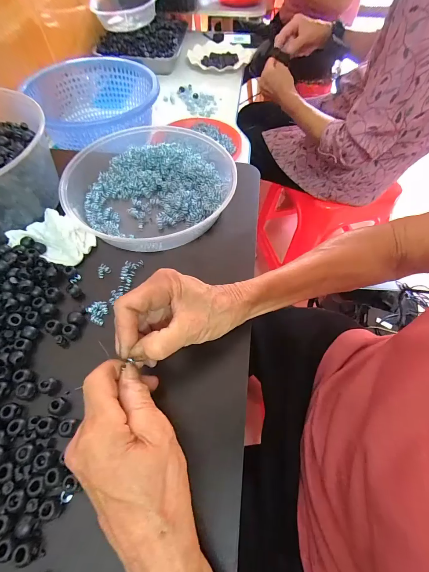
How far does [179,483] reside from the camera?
0.568ft

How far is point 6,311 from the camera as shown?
28.8cm

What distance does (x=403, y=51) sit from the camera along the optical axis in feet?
1.486

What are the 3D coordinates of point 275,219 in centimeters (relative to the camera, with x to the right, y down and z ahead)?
(29.0, -31.6, 132.3)

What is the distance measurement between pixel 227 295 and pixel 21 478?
0.736 feet

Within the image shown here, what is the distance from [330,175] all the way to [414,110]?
8.95 inches

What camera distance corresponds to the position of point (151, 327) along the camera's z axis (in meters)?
0.261

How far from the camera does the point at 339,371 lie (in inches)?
15.08

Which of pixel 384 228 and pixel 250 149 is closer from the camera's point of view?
pixel 384 228

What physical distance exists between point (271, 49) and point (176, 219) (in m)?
0.654

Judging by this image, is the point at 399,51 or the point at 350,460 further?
the point at 399,51

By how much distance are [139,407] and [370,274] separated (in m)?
0.275

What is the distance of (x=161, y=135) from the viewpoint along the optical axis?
0.435m

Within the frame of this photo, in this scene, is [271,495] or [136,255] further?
[271,495]

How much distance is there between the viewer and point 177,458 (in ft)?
0.594

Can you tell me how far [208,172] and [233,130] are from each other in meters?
0.312

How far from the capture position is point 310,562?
0.296 meters

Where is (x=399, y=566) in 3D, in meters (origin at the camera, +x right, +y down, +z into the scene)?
(0.134, 0.203, 0.201)

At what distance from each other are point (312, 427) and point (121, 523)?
0.277m

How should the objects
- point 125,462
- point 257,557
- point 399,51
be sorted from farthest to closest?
point 399,51 > point 257,557 > point 125,462

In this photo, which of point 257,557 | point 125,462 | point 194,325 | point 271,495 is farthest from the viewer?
point 271,495

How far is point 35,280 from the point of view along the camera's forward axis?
1.042 feet

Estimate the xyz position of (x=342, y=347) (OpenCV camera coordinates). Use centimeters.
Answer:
(18.9, 9.1, 41.0)
